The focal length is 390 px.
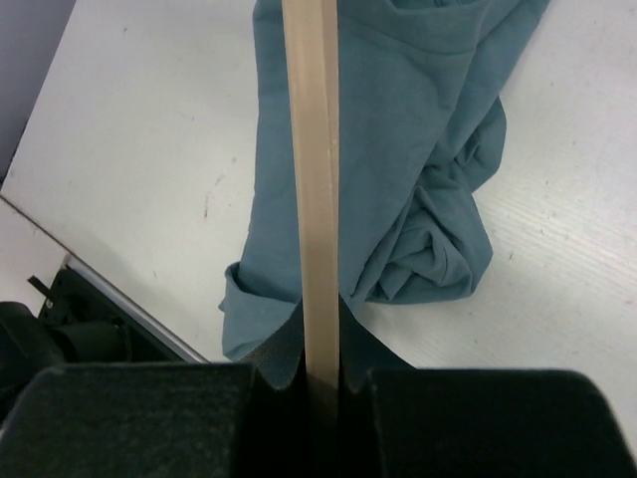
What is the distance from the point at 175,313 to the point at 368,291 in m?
0.200

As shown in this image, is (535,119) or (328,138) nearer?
(328,138)

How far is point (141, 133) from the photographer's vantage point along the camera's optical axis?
38.4 centimetres

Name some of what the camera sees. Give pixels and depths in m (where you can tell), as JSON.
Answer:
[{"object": "pale beige wooden hanger", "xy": [310, 149]}, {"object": "counter", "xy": [129, 129], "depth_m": 0.389}]

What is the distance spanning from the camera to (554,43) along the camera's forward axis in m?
0.270

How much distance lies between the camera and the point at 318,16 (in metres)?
0.063

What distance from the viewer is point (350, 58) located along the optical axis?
245 mm

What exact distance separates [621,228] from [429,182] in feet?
0.422

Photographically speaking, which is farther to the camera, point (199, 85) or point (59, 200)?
point (59, 200)

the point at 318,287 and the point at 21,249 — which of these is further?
the point at 21,249

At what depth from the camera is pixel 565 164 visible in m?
0.267

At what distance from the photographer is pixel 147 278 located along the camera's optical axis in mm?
378

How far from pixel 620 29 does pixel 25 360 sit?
0.458 meters

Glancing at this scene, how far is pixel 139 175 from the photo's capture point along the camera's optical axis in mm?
384

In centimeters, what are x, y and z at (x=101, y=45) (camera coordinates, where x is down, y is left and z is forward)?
(-20.8, 23.5, 40.3)

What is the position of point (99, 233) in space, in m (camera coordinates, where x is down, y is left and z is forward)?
(-0.012, 0.234, 0.399)

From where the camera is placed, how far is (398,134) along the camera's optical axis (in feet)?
0.814

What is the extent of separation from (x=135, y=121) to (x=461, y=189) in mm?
317
